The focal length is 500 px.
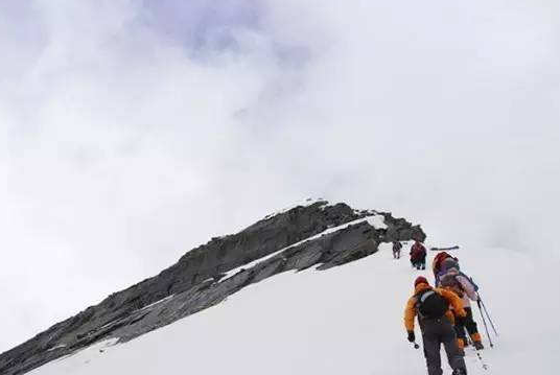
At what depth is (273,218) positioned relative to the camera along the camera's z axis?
189 ft

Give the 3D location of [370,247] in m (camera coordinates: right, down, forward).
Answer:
(6.03, 4.02, 33.53)

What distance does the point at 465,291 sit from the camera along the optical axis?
1114 cm

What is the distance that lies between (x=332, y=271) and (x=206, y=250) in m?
31.0

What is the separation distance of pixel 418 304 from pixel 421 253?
14.0 m

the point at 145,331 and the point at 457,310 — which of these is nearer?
the point at 457,310

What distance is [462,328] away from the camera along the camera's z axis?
10.2 m

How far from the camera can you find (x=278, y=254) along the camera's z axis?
4516 cm

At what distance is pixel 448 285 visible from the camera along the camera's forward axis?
447 inches

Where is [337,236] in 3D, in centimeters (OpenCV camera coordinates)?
(469, 403, 4058)

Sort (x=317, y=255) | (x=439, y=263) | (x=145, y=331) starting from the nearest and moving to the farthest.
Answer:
(x=439, y=263), (x=145, y=331), (x=317, y=255)

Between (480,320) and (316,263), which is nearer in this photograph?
(480,320)

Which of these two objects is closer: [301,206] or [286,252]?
[286,252]

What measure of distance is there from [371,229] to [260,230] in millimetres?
18563

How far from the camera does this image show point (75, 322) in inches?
2220

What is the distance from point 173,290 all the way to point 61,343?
12.5 m

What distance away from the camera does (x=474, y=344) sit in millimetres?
9927

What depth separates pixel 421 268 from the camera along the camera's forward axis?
22840mm

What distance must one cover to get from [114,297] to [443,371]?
55820 mm

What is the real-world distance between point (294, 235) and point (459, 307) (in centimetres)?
4389

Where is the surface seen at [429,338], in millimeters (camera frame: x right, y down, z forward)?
(2523, 2563, 8457)

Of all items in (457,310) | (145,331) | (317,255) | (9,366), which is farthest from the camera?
(9,366)

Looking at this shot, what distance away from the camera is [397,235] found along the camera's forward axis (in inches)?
1541
